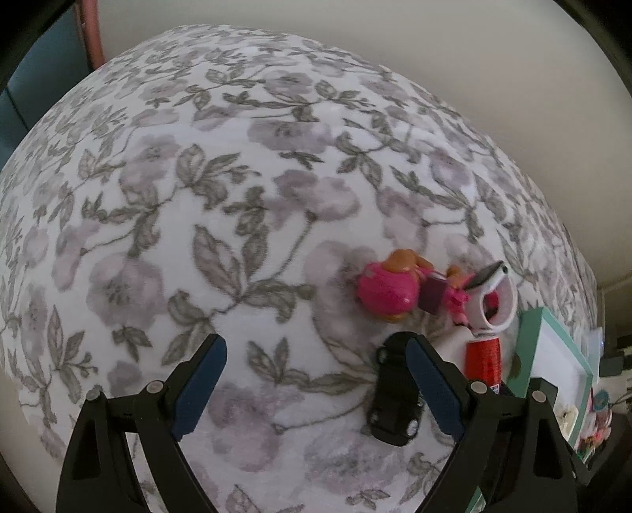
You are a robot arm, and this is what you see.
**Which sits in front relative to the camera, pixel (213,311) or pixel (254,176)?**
Pixel (213,311).

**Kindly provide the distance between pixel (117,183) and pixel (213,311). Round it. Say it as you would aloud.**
Fifteen centimetres.

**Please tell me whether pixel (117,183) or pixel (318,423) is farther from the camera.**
Pixel (117,183).

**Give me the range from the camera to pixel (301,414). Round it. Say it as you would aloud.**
Thirteen centimetres.

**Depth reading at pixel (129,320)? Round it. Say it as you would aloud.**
Thirteen centimetres.

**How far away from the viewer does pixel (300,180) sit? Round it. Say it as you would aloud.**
Eighteen centimetres.

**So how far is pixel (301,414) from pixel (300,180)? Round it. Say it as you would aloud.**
Seventeen centimetres.

